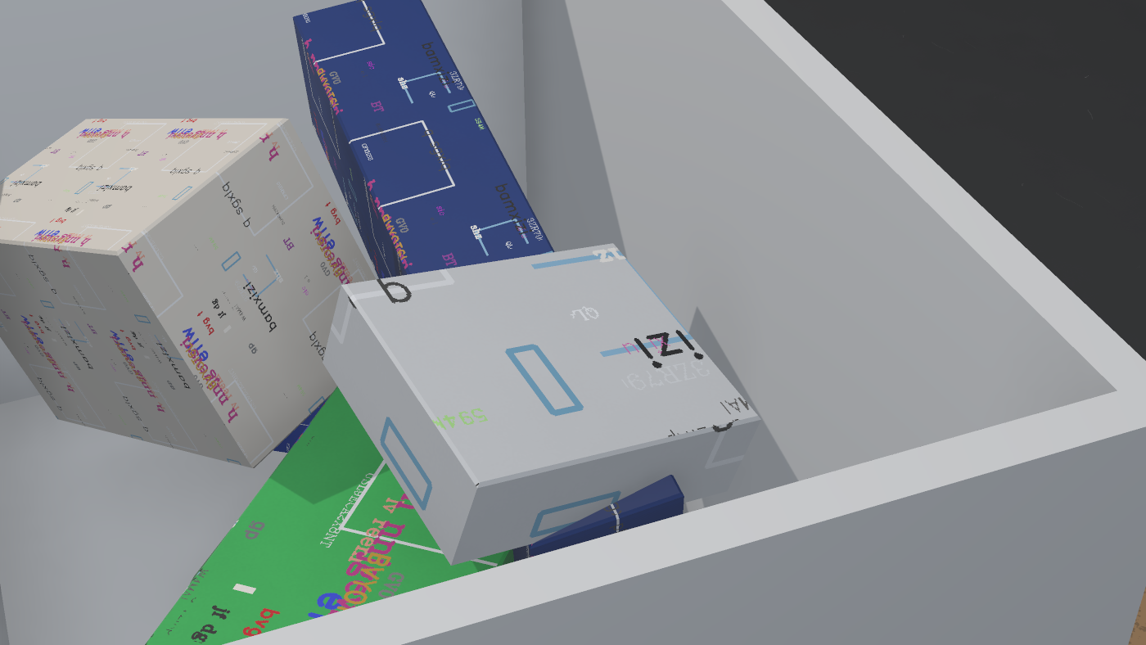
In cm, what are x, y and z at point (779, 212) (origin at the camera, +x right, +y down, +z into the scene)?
(5.8, -3.1, 46.2)

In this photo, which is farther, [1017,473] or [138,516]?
[138,516]

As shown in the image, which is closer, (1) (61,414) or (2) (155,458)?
(1) (61,414)

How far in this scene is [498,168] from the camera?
469 mm

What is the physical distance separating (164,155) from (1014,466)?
26.3 cm

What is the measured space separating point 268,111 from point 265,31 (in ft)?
0.11

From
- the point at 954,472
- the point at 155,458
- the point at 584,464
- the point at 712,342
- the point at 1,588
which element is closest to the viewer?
the point at 954,472

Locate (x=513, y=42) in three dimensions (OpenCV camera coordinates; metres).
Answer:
(-0.024, -0.112, 0.652)

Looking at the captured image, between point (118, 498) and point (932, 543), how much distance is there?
38.6 centimetres

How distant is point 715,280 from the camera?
0.52 m

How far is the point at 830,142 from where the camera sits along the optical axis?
42.3cm

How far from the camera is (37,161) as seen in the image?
50.9 centimetres

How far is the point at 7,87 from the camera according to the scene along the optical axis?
58.6cm

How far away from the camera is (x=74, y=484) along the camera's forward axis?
2.048 feet

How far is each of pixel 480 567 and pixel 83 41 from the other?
0.29 m

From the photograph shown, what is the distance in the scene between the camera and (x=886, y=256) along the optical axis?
40.8 cm

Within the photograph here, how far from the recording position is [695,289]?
537 mm
